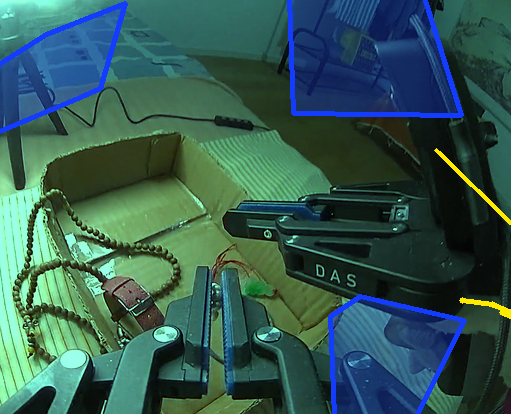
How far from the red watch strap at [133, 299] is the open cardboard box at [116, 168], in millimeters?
169 mm

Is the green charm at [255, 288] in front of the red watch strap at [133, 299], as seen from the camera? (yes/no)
No

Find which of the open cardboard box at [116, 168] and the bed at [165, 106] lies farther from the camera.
The bed

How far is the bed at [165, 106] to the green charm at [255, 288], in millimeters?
361 mm

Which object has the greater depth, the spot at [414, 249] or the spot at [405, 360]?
The spot at [405, 360]

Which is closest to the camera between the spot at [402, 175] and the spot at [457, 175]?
The spot at [457, 175]

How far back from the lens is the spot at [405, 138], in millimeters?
1446 mm

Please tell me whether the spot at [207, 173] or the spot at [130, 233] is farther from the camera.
The spot at [207, 173]

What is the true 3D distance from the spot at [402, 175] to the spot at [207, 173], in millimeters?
1432 mm

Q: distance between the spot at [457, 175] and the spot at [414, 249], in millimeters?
32 mm

